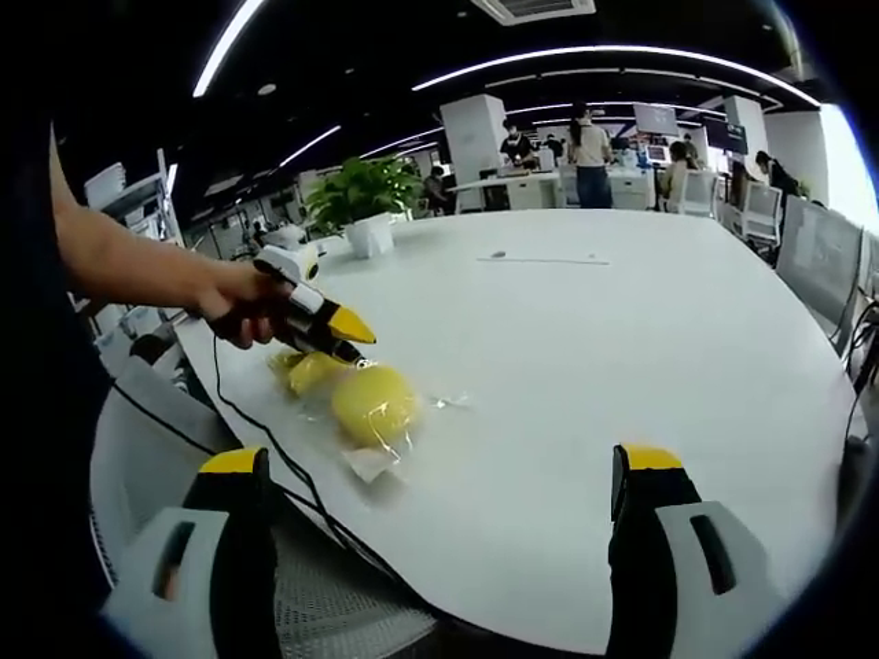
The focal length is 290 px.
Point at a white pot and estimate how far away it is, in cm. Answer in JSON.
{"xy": [371, 239], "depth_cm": 86.1}
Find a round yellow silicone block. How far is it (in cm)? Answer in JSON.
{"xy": [377, 405], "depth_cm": 24.0}
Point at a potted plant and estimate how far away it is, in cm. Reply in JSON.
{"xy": [355, 199], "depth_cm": 74.6}
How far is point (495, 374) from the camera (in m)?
0.30
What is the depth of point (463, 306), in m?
0.46
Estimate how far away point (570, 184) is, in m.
2.64
